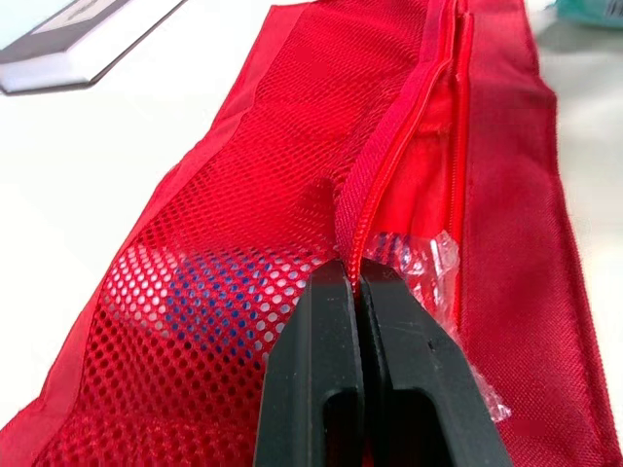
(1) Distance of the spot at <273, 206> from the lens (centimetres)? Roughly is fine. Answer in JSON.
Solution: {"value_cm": 13}
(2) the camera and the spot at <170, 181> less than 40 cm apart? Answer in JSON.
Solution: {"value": true}
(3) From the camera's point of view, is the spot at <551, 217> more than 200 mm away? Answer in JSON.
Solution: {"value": false}
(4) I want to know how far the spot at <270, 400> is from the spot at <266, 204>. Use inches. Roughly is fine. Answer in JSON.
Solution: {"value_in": 3}
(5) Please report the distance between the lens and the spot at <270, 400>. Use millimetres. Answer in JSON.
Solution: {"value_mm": 57}
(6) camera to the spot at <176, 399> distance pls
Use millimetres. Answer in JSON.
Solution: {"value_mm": 100}
